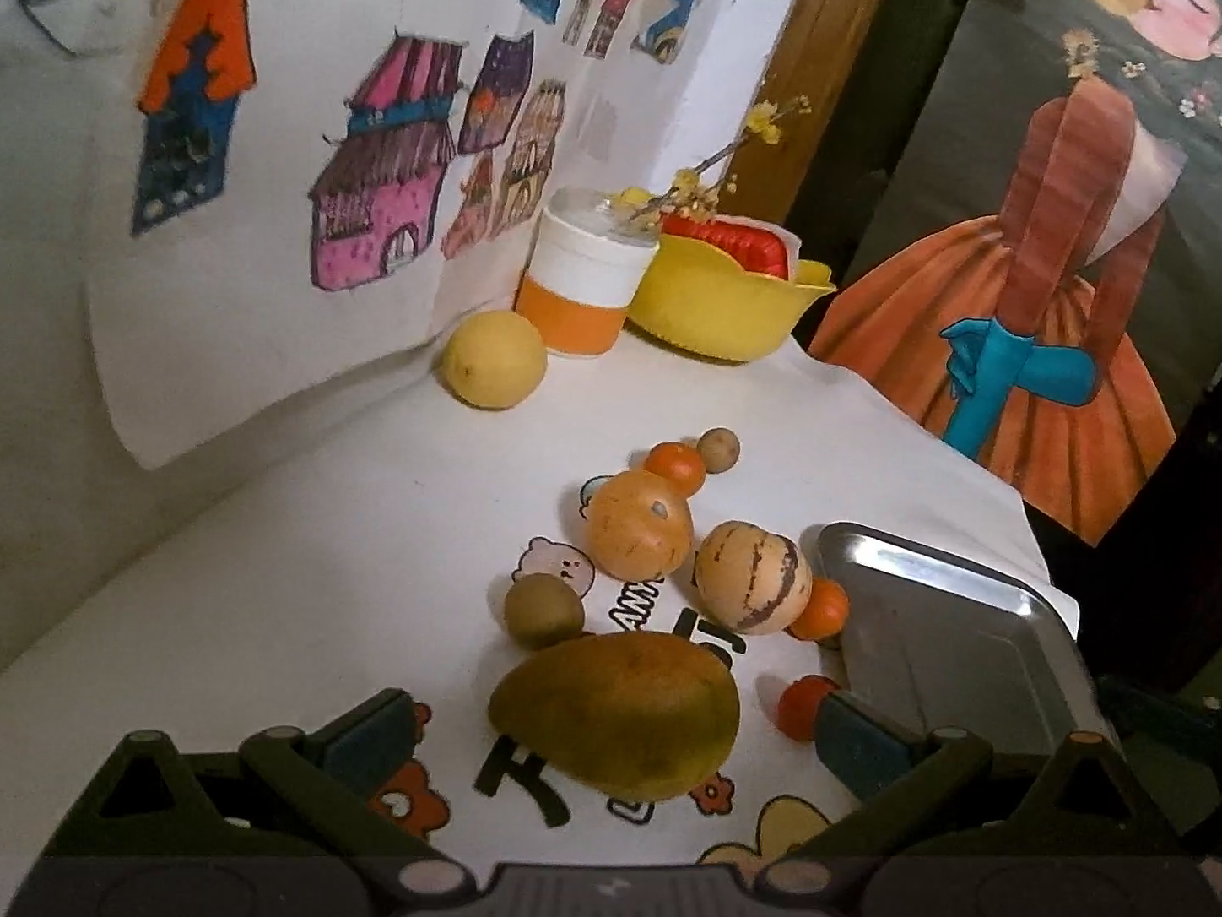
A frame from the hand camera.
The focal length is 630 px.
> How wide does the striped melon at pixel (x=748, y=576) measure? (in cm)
~5.2 centimetres.
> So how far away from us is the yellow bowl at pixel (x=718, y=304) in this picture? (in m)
~0.454 metres.
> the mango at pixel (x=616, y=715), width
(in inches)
~2.6 inches.
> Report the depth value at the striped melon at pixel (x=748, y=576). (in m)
~0.249 metres.
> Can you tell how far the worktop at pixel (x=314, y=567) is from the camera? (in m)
~0.221 metres.
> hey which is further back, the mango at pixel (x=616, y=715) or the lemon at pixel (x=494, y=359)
The lemon.
